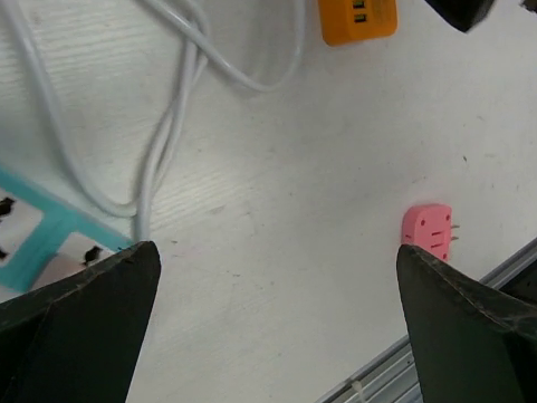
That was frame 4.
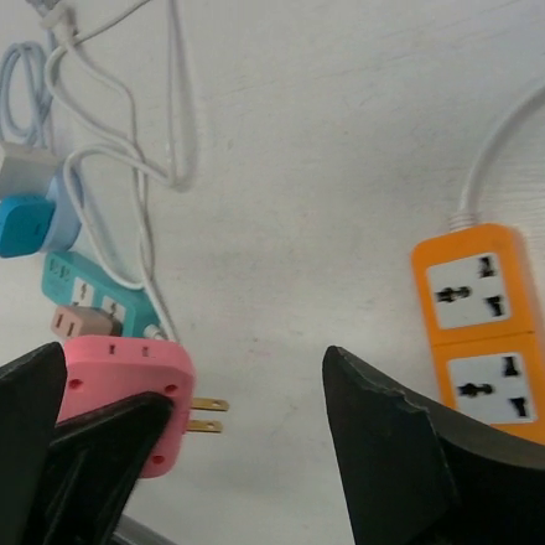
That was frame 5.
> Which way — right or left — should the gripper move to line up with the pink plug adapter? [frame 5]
left
